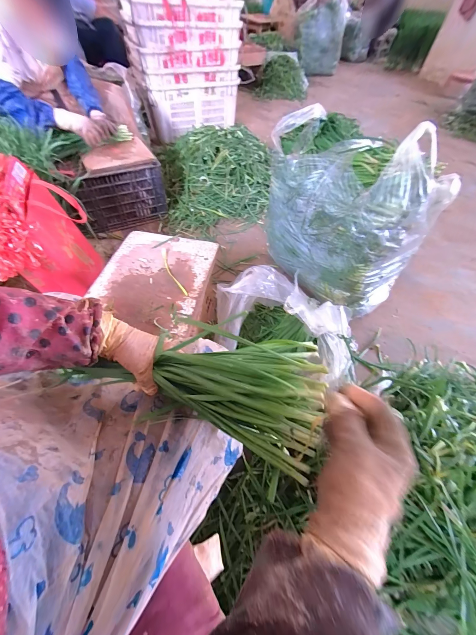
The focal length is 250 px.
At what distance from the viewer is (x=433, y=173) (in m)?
0.640

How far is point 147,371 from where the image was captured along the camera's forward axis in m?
0.350

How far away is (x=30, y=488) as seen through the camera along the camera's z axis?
22.0cm

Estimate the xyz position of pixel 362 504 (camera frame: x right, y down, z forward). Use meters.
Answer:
(0.096, 0.145, 0.195)

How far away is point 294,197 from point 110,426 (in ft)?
2.606

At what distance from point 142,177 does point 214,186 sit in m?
0.349

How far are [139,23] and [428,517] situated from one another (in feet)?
7.319

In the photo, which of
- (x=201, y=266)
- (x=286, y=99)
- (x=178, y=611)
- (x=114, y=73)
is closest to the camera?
(x=178, y=611)

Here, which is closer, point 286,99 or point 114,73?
point 114,73

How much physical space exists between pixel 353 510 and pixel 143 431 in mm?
252

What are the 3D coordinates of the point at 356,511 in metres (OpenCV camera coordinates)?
(0.091, 0.150, 0.194)

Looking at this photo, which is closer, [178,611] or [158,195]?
[178,611]

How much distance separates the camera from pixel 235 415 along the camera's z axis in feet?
1.017

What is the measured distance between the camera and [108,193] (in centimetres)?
111.3

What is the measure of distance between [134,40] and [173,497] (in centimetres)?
204.6

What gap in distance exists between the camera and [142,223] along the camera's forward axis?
50.39 inches

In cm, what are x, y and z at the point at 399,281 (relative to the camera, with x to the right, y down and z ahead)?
(69.7, -15.6, 108.3)

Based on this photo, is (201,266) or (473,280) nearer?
(201,266)

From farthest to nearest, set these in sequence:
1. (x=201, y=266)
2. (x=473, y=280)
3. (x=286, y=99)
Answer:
(x=286, y=99)
(x=473, y=280)
(x=201, y=266)

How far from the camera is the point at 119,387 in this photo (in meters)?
0.447

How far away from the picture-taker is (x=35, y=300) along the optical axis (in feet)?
0.958

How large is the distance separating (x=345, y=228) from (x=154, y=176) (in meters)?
0.903

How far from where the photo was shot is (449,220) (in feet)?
4.200
